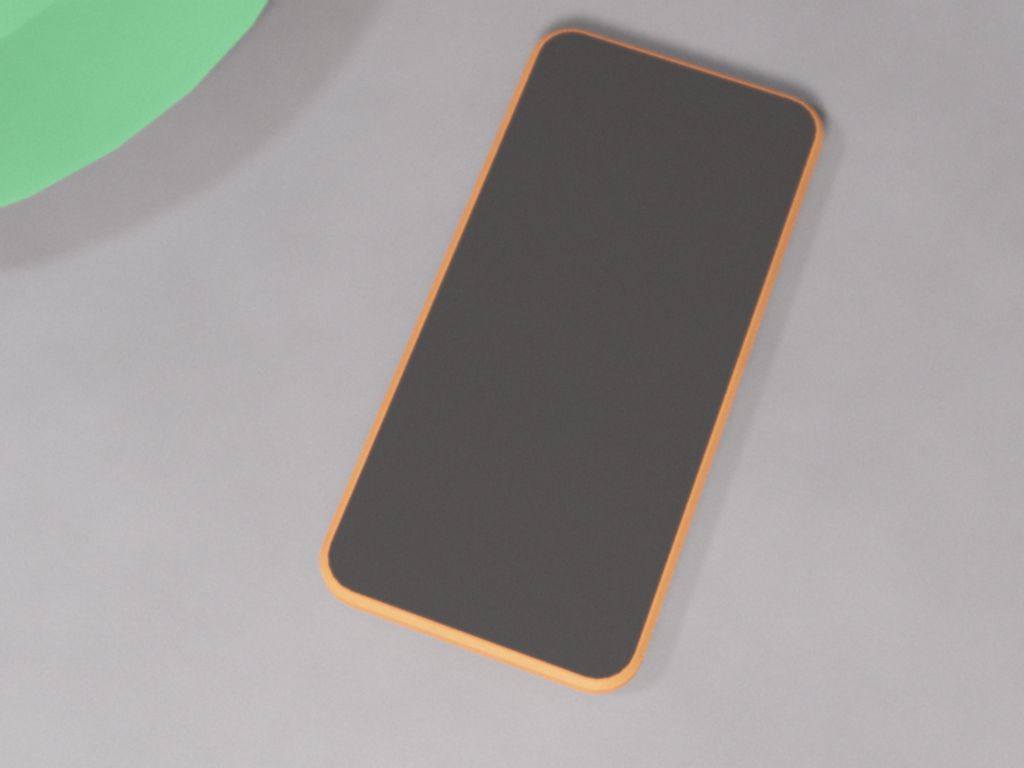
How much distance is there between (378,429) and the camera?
1.305 ft

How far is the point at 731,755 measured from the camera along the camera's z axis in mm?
379

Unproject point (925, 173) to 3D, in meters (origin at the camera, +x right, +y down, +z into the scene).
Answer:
(0.102, -0.052, 0.431)

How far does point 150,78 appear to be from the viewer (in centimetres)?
41.8

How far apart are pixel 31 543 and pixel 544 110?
159 millimetres

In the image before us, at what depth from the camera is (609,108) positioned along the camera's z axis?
1.404 ft

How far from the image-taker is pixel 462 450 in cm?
39.6

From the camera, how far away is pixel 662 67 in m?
0.432

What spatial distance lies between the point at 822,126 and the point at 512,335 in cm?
9.5

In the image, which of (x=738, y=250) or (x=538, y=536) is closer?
(x=538, y=536)

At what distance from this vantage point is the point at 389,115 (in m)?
0.437

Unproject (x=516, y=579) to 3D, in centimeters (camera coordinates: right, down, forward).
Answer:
(0.1, 4.3, 38.5)

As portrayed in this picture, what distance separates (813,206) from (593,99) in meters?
0.060

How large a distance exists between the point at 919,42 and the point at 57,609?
0.253 metres

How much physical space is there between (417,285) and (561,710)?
10.8 centimetres

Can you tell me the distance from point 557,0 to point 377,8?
0.046 m

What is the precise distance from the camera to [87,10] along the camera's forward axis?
1.441 ft

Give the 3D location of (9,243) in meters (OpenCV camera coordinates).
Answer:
(-0.122, -0.034, 0.424)

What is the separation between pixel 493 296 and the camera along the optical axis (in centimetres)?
41.0
